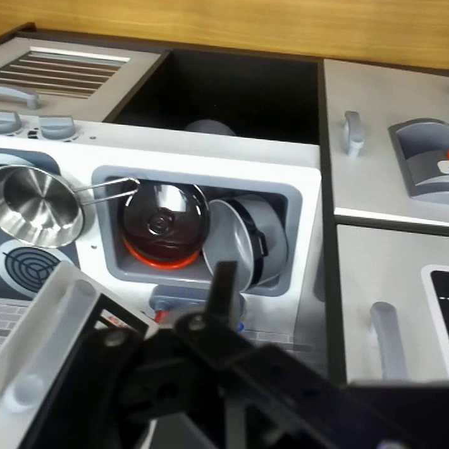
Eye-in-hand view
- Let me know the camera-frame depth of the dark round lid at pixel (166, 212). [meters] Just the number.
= 0.597
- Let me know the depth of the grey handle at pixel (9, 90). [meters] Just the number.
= 0.645
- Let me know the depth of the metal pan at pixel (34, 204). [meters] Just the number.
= 0.583
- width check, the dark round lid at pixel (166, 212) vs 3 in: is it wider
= yes
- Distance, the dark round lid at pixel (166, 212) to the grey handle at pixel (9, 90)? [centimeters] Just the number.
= 29.1
